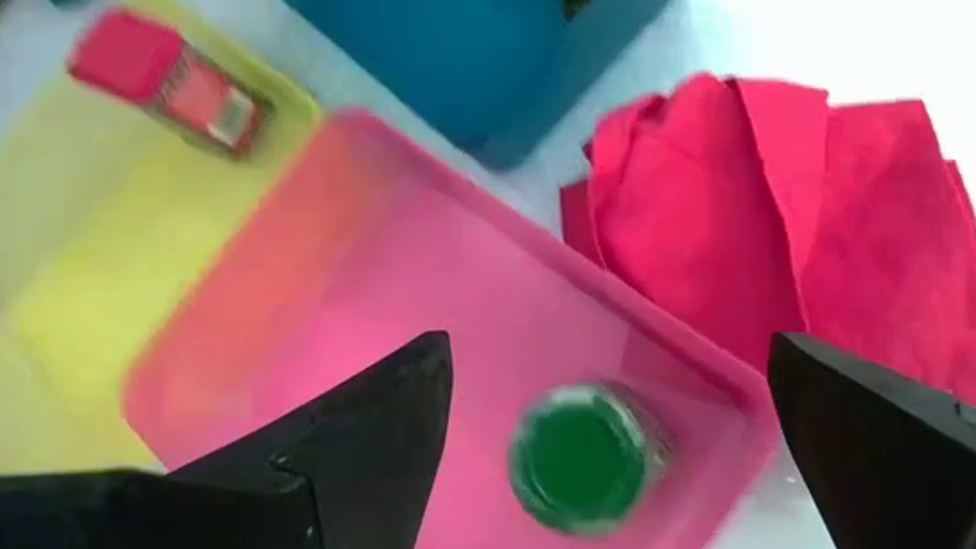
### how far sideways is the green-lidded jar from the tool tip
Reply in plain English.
The left-right offset of the green-lidded jar with respect to the end effector is 4 mm to the left.

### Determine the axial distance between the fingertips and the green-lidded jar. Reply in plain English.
The forward distance from the fingertips along the gripper's axis to the green-lidded jar is 50 mm.

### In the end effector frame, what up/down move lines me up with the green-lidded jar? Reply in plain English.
The TCP, moving up or down in the tool frame to center on the green-lidded jar, needs to go 65 mm down.

